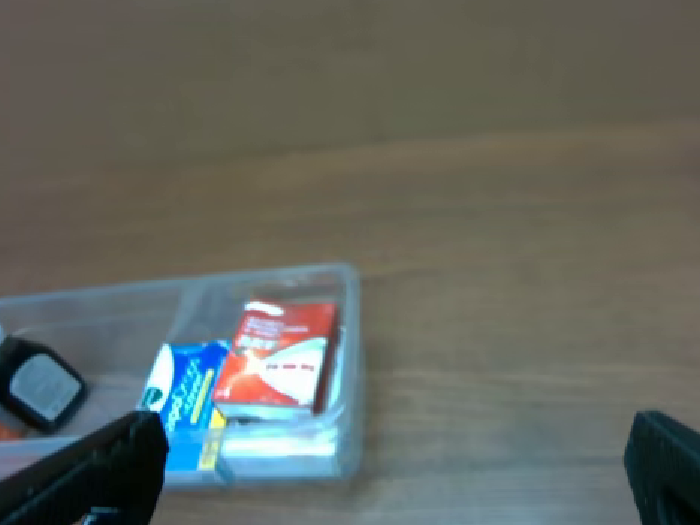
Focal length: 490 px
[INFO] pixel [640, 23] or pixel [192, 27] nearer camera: pixel [640, 23]
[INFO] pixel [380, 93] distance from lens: 632 mm
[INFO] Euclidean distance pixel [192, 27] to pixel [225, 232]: 256 mm
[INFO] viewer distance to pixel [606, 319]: 394 mm
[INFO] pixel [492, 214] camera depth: 519 mm
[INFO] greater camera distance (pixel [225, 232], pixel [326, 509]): pixel [225, 232]
